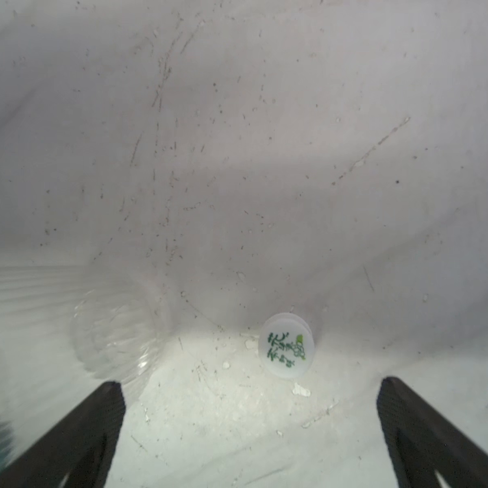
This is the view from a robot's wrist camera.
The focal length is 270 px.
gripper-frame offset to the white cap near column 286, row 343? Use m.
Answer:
It's 0.019 m right, 0.023 m down and 0.044 m forward.
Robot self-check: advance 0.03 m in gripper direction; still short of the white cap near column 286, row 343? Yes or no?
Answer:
yes
